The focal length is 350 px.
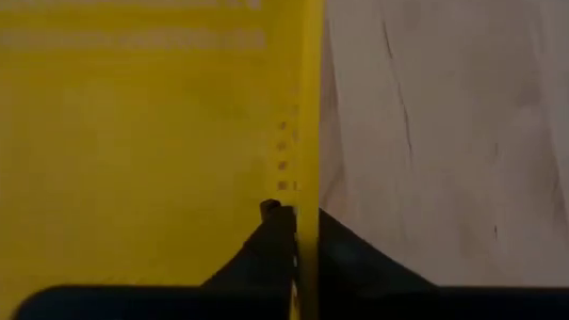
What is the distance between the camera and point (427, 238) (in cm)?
15.0

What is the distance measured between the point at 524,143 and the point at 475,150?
24 millimetres

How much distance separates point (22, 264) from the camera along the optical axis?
0.447 ft

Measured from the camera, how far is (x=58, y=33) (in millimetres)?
149

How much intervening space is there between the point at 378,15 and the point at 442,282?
12.4cm

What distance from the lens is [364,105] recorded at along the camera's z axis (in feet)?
0.52

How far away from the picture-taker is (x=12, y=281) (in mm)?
135

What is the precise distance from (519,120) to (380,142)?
2.62 inches

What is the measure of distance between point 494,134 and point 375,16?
3.05 inches

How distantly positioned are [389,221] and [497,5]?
119 mm

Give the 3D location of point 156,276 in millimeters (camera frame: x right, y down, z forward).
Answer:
(-53, 48, 139)

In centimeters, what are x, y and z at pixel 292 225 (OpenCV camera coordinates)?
(0.2, 1.7, 8.8)

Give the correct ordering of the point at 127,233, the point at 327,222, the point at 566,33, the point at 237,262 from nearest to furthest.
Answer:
the point at 237,262, the point at 327,222, the point at 127,233, the point at 566,33

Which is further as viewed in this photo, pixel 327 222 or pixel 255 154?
pixel 255 154

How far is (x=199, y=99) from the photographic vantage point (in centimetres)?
15.1

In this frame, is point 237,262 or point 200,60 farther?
point 200,60

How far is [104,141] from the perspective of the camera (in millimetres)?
146

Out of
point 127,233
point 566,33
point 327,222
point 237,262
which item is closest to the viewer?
point 237,262

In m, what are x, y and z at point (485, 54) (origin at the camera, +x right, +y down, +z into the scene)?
(0.095, -0.050, 0.166)

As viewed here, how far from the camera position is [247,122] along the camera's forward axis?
6.01 inches

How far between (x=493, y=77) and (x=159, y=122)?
0.15m

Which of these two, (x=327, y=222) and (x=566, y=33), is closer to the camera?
(x=327, y=222)

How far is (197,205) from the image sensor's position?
145 mm
